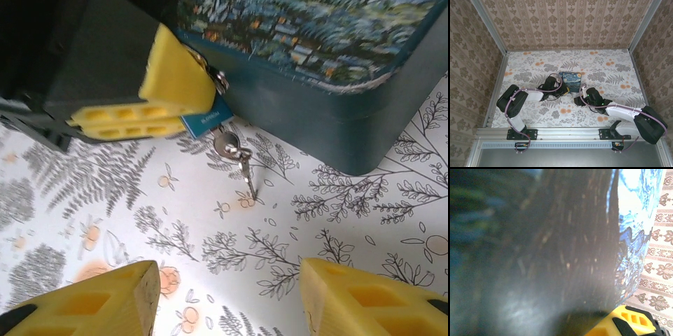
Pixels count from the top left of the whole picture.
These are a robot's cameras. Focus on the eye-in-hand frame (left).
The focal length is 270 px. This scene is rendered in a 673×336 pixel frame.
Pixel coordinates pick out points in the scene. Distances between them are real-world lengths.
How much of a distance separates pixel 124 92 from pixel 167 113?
0.02 m

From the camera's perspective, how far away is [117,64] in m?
0.11

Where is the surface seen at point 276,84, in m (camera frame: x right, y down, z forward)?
(0.019, -0.031, 0.101)

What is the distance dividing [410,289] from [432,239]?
0.07m

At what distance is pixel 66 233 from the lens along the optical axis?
21.1cm

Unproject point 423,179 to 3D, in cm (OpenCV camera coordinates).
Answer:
(9.9, 0.6, 13.6)

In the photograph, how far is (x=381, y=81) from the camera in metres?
0.08

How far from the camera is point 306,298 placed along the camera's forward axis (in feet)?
0.29

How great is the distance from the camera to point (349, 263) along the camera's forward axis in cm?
13.5

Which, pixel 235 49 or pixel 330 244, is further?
pixel 330 244

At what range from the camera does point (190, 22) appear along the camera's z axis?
0.12 m

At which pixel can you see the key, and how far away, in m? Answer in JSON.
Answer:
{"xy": [244, 168], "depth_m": 0.160}

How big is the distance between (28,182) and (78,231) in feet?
0.29

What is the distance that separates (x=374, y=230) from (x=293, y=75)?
9.4 centimetres

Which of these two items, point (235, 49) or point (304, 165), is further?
point (304, 165)

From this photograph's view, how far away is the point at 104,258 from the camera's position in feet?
0.62

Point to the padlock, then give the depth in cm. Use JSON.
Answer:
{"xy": [207, 120], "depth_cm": 13.7}

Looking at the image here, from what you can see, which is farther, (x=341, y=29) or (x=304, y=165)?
(x=304, y=165)

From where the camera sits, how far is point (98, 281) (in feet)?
0.25
